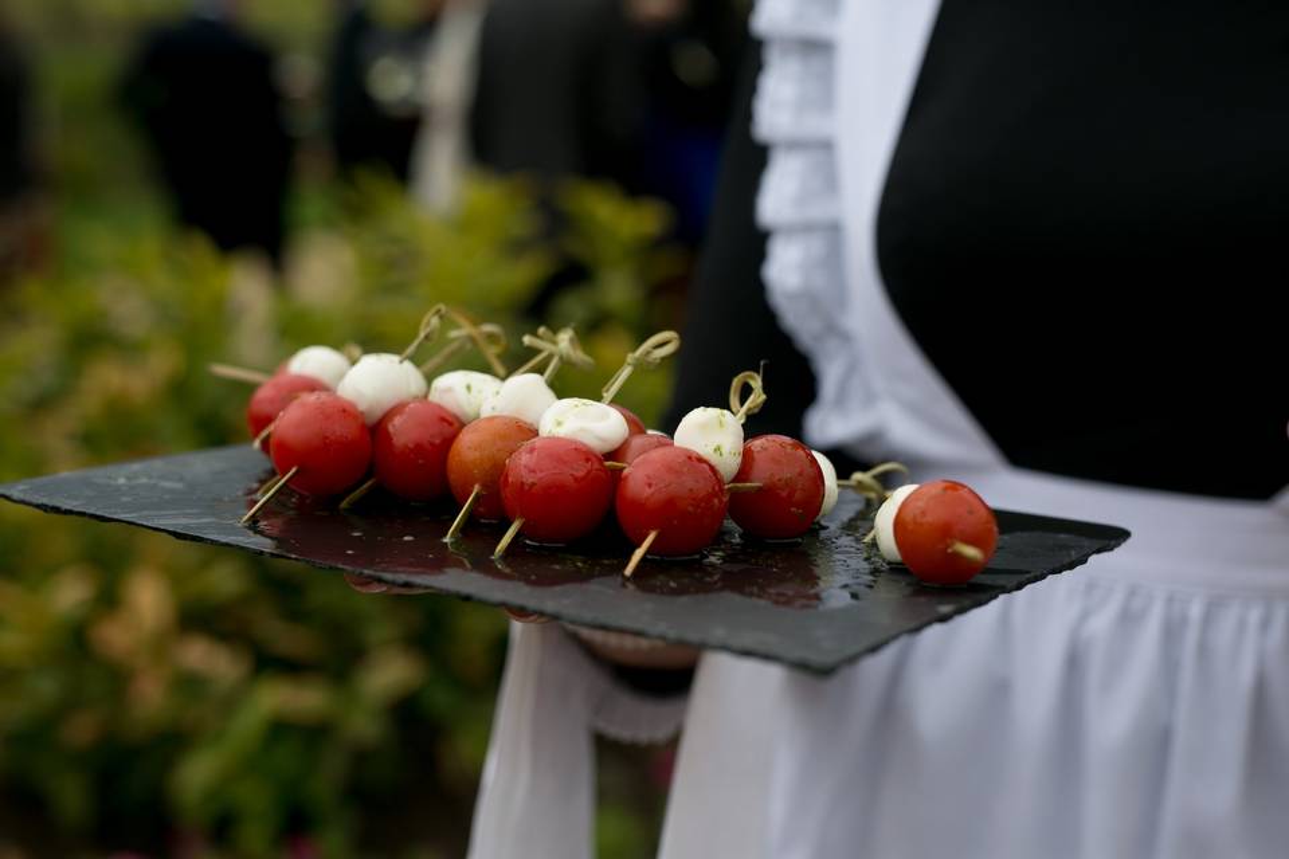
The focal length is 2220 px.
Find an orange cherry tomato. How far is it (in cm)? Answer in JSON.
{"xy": [485, 461], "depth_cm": 57.9}
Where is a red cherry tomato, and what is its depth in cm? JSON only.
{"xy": [672, 501], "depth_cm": 55.2}
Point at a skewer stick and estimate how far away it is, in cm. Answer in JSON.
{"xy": [466, 342], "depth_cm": 65.5}
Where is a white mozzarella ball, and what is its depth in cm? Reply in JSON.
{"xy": [380, 384], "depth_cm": 61.5}
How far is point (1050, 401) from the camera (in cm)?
68.5
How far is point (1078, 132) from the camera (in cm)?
67.0
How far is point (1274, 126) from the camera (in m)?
0.64
